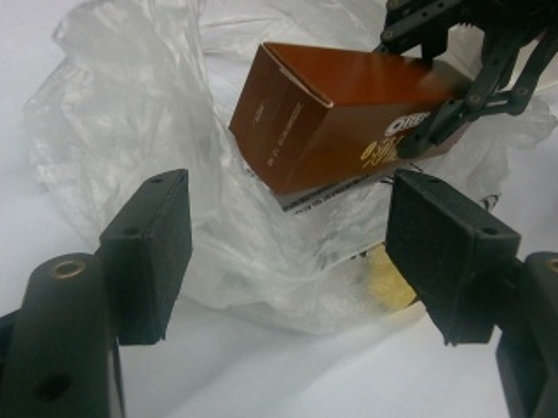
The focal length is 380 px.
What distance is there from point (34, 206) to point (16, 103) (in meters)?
0.09

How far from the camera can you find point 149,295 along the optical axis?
0.247 feet

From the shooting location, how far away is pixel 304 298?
6.19 inches

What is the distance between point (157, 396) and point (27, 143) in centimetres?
14.8

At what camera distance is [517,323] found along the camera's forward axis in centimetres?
7.3

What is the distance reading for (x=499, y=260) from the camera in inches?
3.05

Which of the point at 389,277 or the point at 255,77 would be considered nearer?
the point at 255,77

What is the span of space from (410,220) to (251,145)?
107 mm

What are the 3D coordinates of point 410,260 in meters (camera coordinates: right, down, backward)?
(0.034, 0.013, -0.099)

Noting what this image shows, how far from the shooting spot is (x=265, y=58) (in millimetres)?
171

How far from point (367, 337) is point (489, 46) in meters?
0.18

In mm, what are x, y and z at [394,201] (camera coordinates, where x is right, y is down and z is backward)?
(32, -2, -106)

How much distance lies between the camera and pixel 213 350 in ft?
0.53

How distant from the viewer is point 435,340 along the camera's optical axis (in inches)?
8.05

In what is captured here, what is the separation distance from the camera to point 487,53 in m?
0.22

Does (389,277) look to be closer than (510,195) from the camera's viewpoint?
Yes

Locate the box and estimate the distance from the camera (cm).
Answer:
[332, 108], 16.1 cm

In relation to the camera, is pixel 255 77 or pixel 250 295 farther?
pixel 255 77
